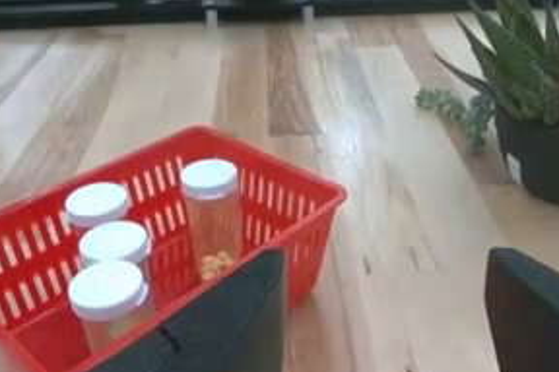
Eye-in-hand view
(1) Set the gripper width for the round cap seen at (107, 289): how wide is it? Answer in a sentence.
Solution: A gripper closing on the round cap seen at (107, 289) needs an opening of about 0.025 meters.
(2) Guess how far the round cap seen at (107, 289) is from the lens. Answer in a sentence.
Solution: The round cap seen at (107, 289) sits 0.224 meters from the camera.
(3) How far away from the viewer does the bottle seen at (206, 177) sit? Answer in a sentence.
Solution: Along the camera's viewing axis, the bottle seen at (206, 177) is 0.293 meters out.
